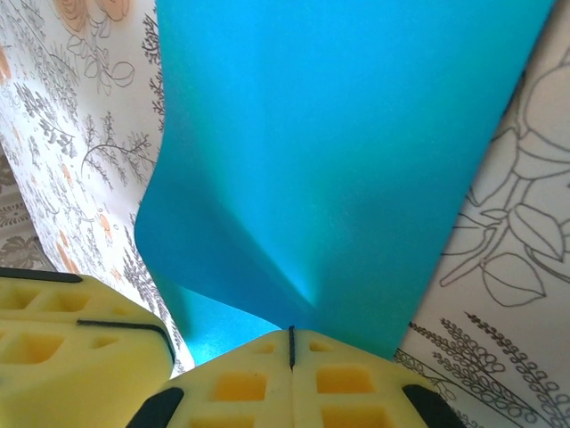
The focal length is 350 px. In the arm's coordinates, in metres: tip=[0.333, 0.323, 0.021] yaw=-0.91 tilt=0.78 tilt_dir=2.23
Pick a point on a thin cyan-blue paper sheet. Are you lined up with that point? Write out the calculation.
Thin cyan-blue paper sheet: at (331, 124)
Going straight down, the gripper lands at: (306, 334)
Error right in the picture ≈ 0.006 m
Error up in the picture ≈ 0.058 m
Picture right, in the arm's axes = (cos(yaw), sin(yaw)) = (cos(-0.91), sin(-0.91)) = (0.614, -0.790)
Picture up, in the arm's axes = (-sin(yaw), cos(yaw)) = (0.790, 0.614)
Move = error right × picture right + error up × picture up = 0.006 × (0.614, -0.790) + 0.058 × (0.790, 0.614) = (0.050, 0.031) m
New position = tip + move = (0.333, 0.323) + (0.050, 0.031) = (0.383, 0.354) m
Distance to move = √(0.050² + 0.031²) = 0.059 m
Lined up (within 0.02 m)? 0.059 ≥ 0.02, so no
